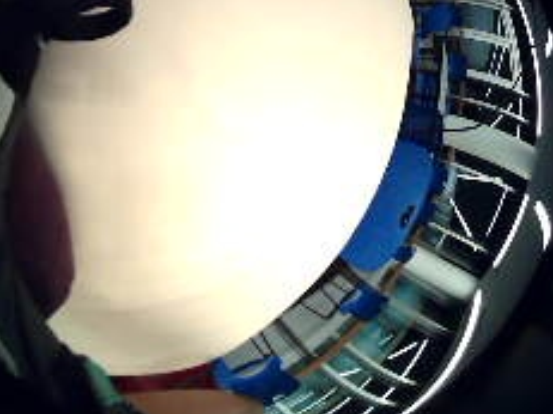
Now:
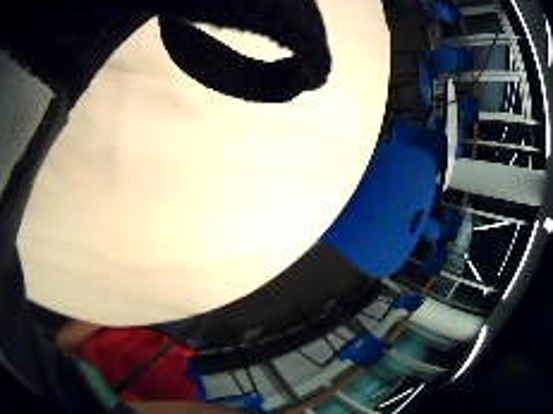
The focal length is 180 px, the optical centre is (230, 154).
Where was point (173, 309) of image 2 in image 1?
[190, 364]
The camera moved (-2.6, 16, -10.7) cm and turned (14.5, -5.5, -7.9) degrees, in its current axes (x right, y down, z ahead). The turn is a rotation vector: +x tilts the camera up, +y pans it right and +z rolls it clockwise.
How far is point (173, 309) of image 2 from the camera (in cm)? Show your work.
Same point in image 1: (190, 364)
Lens distortion: too large to triangulate
Estimated depth ≈ 19.9 cm
